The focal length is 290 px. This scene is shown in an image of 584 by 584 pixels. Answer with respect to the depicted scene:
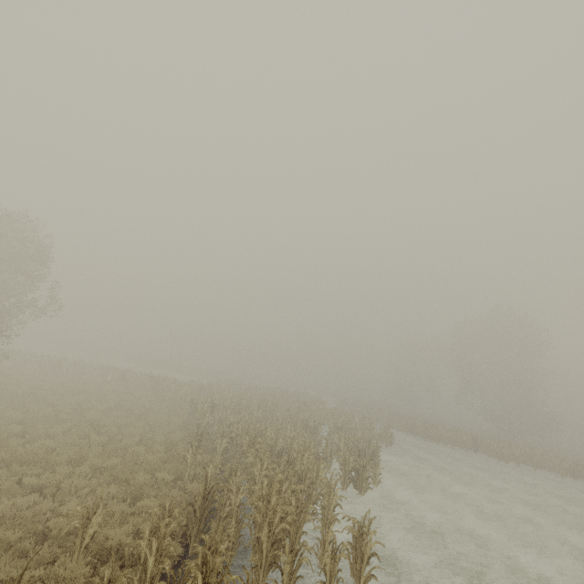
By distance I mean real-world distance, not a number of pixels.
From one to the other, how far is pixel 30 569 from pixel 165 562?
2636mm

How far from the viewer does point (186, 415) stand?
67.2 ft

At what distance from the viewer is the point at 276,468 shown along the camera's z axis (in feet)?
34.1

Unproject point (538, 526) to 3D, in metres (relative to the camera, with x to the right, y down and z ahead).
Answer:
(11.88, 11.27, 14.05)

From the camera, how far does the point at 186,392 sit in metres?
25.8

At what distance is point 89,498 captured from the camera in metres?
8.43

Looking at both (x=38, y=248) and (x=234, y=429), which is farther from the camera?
(x=38, y=248)

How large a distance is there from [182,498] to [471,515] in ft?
44.2

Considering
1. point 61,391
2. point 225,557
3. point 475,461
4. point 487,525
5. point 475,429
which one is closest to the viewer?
point 225,557

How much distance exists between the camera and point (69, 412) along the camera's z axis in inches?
634

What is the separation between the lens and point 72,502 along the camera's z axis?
771 cm

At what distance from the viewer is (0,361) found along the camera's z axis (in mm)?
19875

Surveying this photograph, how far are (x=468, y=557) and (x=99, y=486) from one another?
41.1 feet

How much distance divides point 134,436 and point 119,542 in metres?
8.91

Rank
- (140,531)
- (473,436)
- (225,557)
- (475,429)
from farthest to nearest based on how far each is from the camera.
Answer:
(475,429)
(473,436)
(140,531)
(225,557)

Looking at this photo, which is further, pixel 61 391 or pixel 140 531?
pixel 61 391

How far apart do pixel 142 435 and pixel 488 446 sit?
30575 mm

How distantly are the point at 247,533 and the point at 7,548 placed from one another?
568cm

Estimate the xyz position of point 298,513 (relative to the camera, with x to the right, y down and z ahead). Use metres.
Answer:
(0.18, 5.95, 7.85)

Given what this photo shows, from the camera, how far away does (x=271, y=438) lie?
1445 centimetres

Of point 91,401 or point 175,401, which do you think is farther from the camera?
point 175,401

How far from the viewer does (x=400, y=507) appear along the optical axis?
13.1 m
